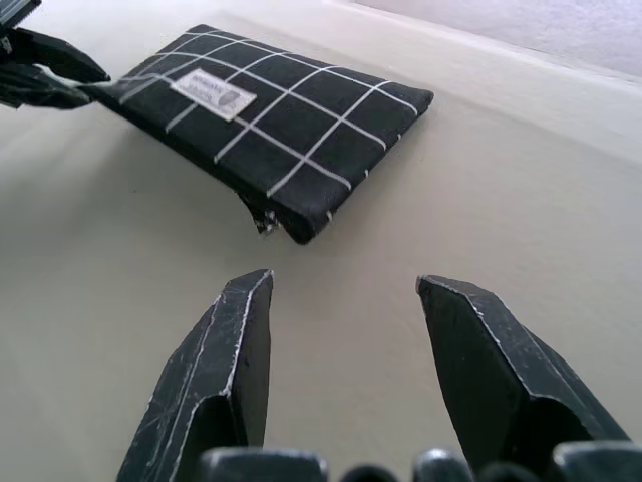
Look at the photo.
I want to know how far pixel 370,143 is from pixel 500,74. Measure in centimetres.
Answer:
roughly 10.7 cm
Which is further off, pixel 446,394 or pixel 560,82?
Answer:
Pixel 560,82, it's more distant.
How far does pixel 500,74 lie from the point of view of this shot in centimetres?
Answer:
Close to 24.8 cm.
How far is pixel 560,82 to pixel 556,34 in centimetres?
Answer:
About 4.7 cm apart.
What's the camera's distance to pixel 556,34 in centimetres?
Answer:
It's about 25.5 cm away.
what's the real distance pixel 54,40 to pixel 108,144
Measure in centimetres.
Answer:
Just about 7.7 cm.
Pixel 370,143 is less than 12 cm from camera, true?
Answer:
no
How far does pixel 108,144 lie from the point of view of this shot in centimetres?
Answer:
Close to 29.4 cm.
